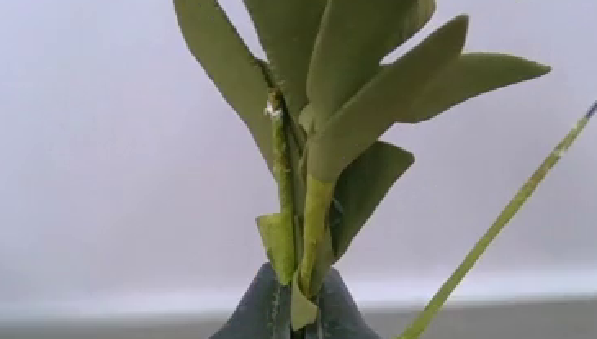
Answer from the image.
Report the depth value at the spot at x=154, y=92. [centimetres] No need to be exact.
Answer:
Maybe 69 cm.
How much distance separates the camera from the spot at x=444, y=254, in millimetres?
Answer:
784 mm from the camera.
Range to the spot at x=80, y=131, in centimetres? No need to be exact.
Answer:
The camera is 74 cm from the spot at x=80, y=131.
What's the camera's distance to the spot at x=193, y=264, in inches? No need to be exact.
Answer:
The camera is 33 in from the spot at x=193, y=264.
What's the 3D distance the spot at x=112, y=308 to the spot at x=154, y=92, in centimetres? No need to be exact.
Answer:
Best guess: 35 cm.
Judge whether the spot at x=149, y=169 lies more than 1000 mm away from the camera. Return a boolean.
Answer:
False
